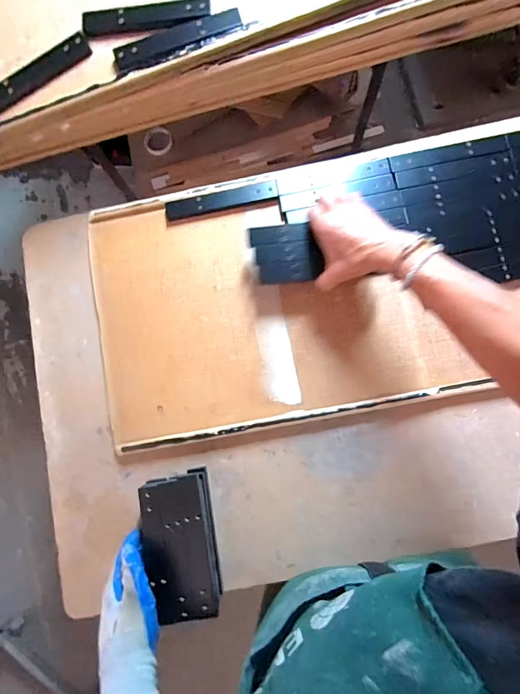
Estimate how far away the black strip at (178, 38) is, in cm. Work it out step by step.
Edges: (114, 65), (240, 16)
Physical span ≈ 18.7 cm
Span in the image = sqrt((240 - 114)^2 + (65 - 16)^2) = 135 px
Focal length ≈ 370 px
Distance = focal length * physical span / span in the image = 370 * 18.7 / 135 = 51.3 cm
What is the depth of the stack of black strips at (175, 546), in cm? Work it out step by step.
Edges: (169, 477), (189, 621)
Physical span ≈ 21.3 cm
Span in the image = sqrt((189 - 169)^2 + (621 - 477)^2) = 145 px
Distance = focal length * physical span / span in the image = 370 * 21.3 / 145 = 54.4 cm
